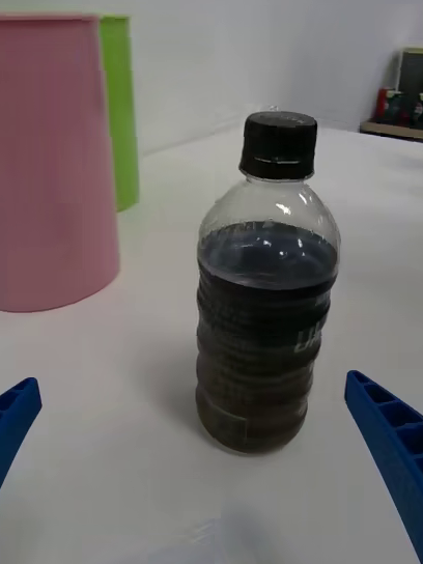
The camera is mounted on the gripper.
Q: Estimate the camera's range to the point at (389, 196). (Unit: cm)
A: 58.5
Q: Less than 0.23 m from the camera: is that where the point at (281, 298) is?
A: yes
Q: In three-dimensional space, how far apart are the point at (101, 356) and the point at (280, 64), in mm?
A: 917
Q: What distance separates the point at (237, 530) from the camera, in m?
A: 0.205
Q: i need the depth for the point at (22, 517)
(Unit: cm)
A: 20.8
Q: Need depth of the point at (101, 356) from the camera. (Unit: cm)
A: 31.0
